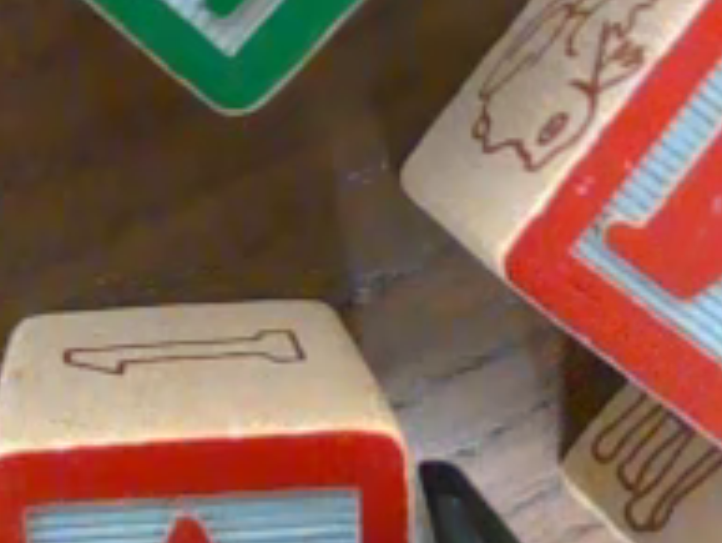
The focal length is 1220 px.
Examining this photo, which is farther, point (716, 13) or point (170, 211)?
point (170, 211)

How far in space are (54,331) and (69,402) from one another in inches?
0.62

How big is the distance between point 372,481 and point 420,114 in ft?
0.123

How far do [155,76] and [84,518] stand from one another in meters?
0.040

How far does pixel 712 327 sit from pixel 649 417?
2.7 centimetres

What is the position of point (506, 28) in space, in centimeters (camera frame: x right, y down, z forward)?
(1.3, -2.2, 10.9)

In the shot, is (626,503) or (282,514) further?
(626,503)

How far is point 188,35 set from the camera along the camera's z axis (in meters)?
0.075

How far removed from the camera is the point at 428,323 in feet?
0.378

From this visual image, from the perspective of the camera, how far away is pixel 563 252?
8.3 centimetres

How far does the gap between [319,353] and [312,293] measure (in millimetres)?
14

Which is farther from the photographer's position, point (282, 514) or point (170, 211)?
point (170, 211)

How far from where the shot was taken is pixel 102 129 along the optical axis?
0.105m

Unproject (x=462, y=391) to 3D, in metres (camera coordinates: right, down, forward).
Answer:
(0.009, 0.011, 0.117)

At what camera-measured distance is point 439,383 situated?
0.117 meters

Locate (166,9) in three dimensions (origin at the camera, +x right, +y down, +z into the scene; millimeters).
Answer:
(-12, -16, 74)

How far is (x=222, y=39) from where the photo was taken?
7.5cm

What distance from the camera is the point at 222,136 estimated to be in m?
0.107

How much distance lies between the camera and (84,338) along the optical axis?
10.2 centimetres

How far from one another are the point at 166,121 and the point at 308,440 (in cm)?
3.5

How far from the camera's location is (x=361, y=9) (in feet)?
0.350
